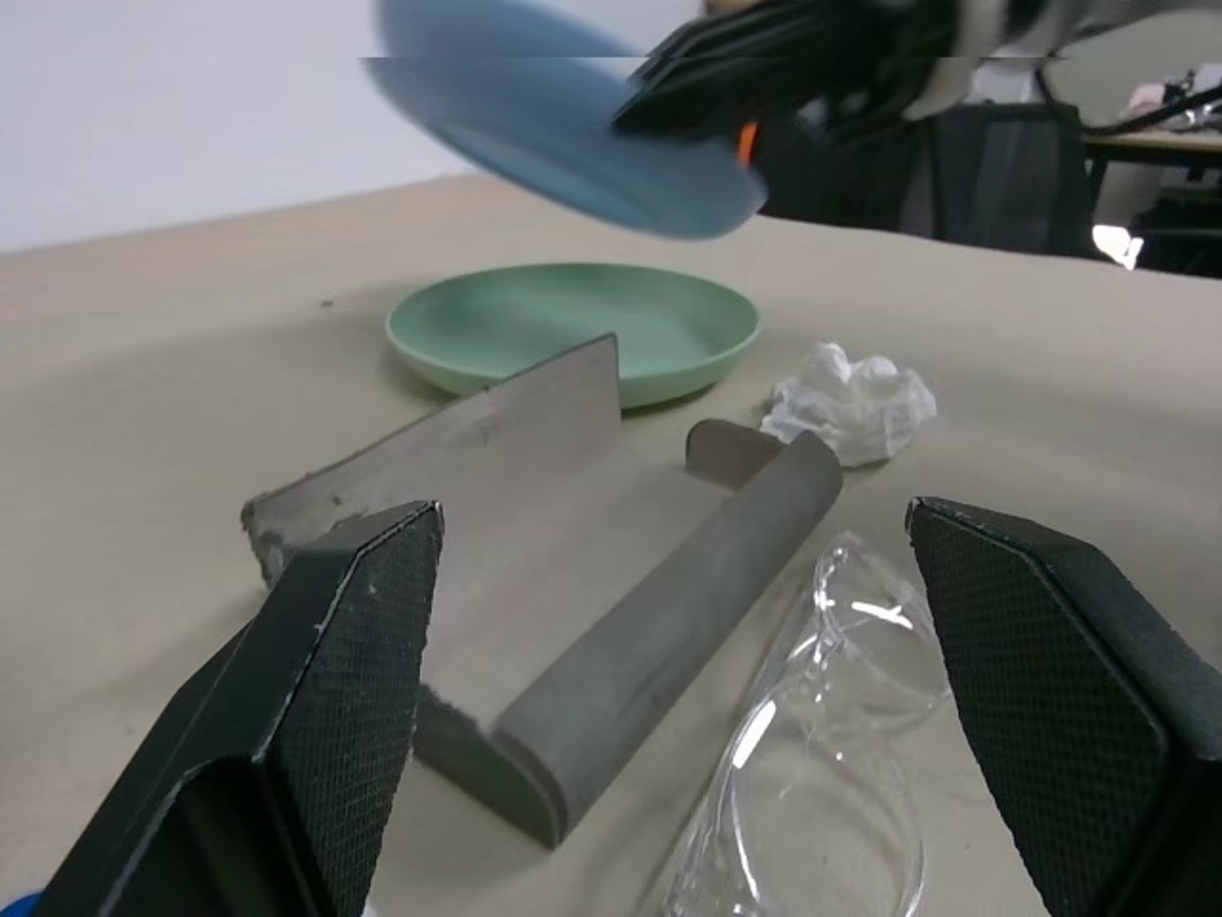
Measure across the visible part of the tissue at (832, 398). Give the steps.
Real span ≈ 6.0 cm
Endpoints: (784, 379), (914, 432)
Span in the image = √((914 − 784)² + (432 − 379)²) = 140 px
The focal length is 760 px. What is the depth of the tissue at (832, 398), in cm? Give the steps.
Depth = focal length × real span ÷ span in the image = 760 × 6.0 ÷ 140 = 32.6 cm
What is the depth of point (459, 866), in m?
0.152
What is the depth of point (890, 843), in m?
0.154
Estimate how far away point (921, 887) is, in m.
0.146
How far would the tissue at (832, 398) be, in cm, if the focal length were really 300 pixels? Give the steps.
Depth = focal length × real span ÷ span in the image = 300 × 6.0 ÷ 140 = 12.9 cm
